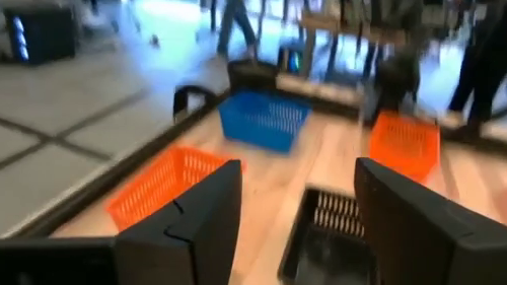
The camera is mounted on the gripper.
What left-right and up-down translation of the end effector aligns it with the black basket seen at (327, 269), leaving depth alone in mm? 56 right / 233 down
Tell me how far into the scene the black basket seen at (327, 269) sits, measured from the camera. Use mm. Leave out the unit. 370
